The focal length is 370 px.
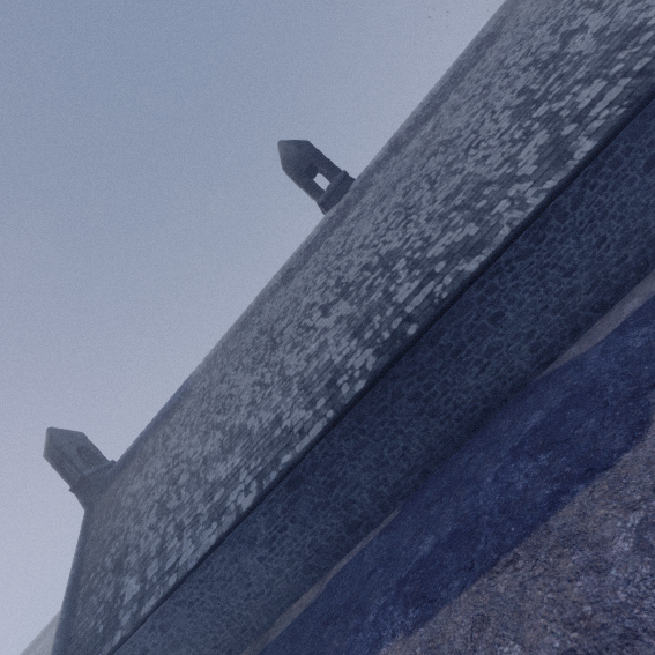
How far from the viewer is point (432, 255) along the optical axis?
1044 centimetres

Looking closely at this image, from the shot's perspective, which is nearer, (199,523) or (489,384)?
(489,384)

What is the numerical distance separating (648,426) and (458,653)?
12.4 feet

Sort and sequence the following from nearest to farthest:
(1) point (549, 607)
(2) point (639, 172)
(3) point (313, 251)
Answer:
1. (1) point (549, 607)
2. (2) point (639, 172)
3. (3) point (313, 251)

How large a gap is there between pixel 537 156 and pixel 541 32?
6151 mm

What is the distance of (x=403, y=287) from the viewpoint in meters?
10.6

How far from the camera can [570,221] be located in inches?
345

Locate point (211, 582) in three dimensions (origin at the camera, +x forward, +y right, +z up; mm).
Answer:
(10926, -3493, -7752)

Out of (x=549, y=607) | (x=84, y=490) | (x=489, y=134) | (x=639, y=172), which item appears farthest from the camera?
(x=84, y=490)

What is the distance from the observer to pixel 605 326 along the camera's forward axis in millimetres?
8076

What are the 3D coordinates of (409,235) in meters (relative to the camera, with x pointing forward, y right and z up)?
(11.78, 2.61, 2.90)

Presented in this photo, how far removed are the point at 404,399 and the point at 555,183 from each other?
629cm

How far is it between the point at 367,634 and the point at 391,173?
1458 centimetres

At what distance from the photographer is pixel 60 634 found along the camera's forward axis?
45.6 feet

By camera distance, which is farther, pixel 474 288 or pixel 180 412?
pixel 180 412

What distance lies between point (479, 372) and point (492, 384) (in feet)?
1.38

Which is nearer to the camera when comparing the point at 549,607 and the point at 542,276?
the point at 549,607

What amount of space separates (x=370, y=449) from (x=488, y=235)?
20.9ft

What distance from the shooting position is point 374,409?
386 inches

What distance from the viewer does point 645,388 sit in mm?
5363

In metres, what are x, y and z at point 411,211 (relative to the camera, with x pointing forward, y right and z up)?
(12.42, 2.81, 3.81)

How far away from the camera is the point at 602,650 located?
3070 millimetres

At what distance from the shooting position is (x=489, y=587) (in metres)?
4.74
